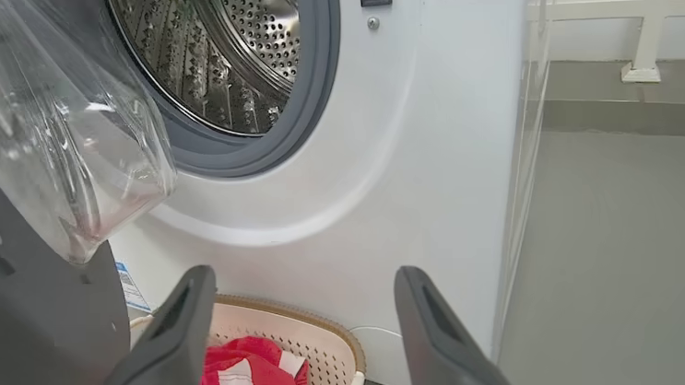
The spot at pixel (x=597, y=74) lies at roughly 117.1 cm from the camera.
The range from the camera to the spot at pixel (x=480, y=17) is 29.9 cm.
The Euclidean distance from the spot at pixel (x=480, y=17) to the spot at pixel (x=367, y=248) measures 21.6 cm.
Relative to the camera, the spot at pixel (x=454, y=74) sits at a depth of 32.3 cm.
The camera's distance to the spot at pixel (x=383, y=133) comes out to 37.6 cm.
